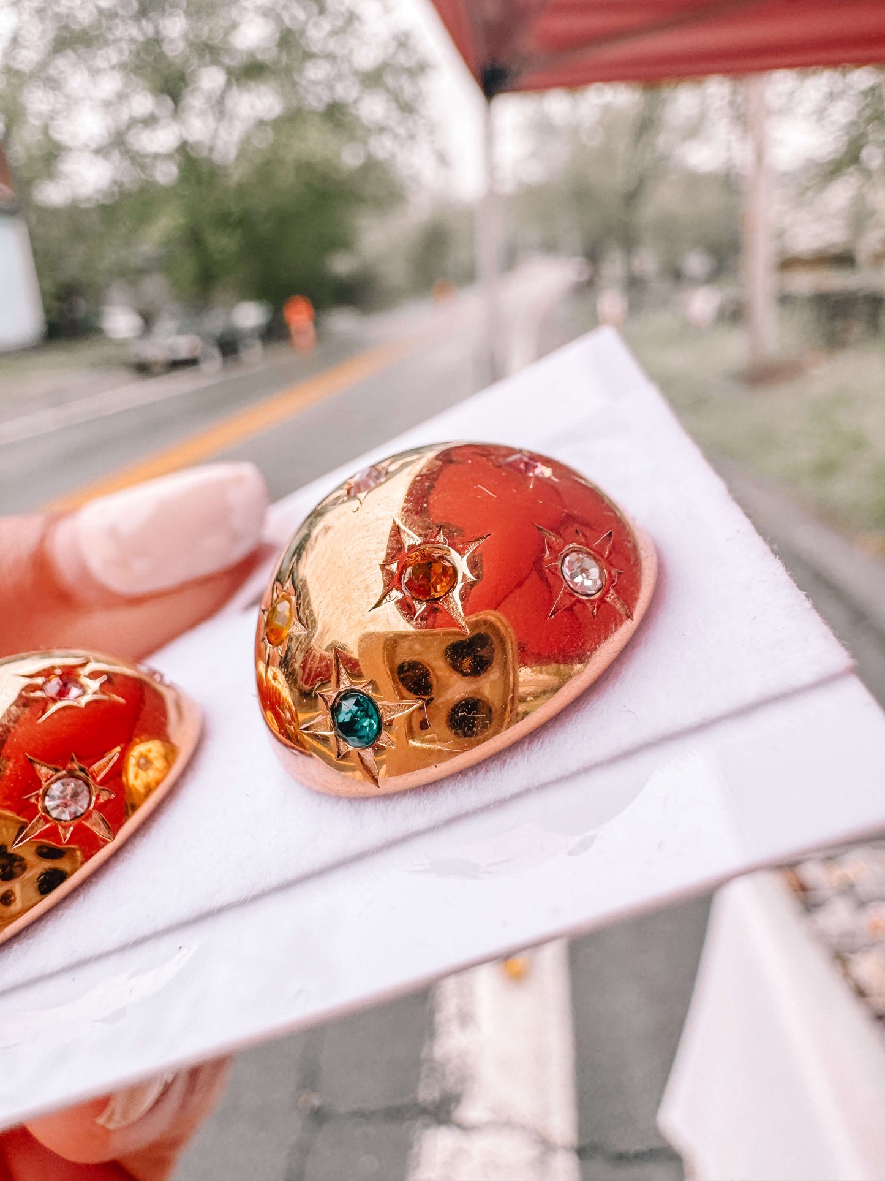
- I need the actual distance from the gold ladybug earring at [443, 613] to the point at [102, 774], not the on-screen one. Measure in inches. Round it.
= 1
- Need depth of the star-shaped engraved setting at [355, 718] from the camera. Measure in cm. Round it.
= 6
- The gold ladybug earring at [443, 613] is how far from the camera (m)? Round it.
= 0.06
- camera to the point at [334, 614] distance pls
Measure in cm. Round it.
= 6
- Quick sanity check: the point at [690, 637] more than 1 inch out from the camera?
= Yes.
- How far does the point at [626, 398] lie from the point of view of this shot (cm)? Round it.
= 7
